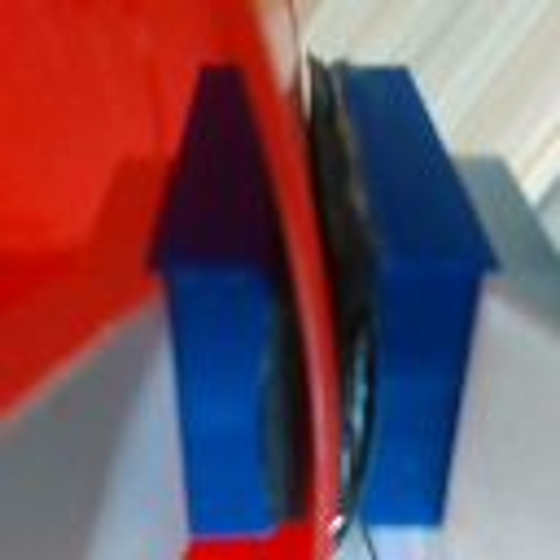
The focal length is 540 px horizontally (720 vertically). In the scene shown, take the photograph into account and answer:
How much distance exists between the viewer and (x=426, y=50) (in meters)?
0.437

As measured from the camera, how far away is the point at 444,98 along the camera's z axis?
1.549 ft

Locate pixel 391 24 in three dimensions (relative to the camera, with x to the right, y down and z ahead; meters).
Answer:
(0.083, -0.143, 0.409)

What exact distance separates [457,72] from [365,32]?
108 millimetres

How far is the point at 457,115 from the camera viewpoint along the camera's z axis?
19.28 inches

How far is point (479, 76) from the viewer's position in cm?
47.9

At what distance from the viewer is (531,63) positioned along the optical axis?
503 mm

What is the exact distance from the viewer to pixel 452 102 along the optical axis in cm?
47.9

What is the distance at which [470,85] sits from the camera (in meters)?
0.479

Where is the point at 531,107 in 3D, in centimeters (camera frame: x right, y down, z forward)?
(24.5, -12.5, 53.3)

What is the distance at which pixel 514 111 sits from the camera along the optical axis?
524 millimetres

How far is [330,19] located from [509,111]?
0.756ft

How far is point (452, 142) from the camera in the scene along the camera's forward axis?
1.636 ft

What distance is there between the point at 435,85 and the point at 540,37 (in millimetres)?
116

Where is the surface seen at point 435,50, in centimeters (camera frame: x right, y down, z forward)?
(12.5, -13.8, 44.1)
